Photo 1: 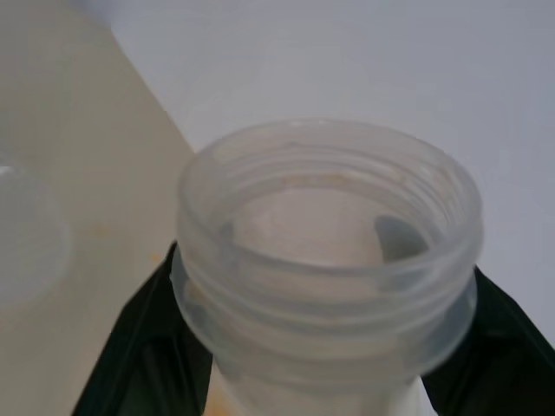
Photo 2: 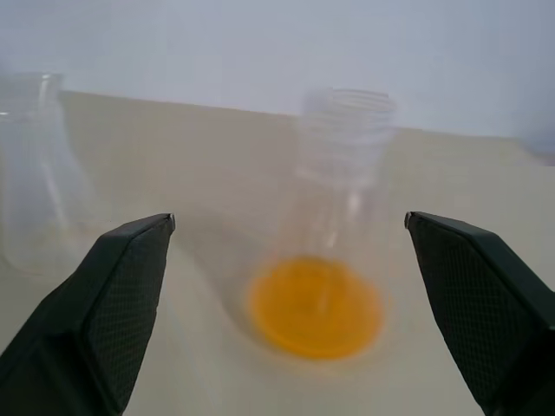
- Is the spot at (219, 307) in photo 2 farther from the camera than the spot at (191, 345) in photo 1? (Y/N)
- Y.
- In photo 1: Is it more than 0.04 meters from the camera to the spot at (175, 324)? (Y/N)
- Y.
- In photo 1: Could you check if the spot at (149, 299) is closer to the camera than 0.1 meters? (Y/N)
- Y.
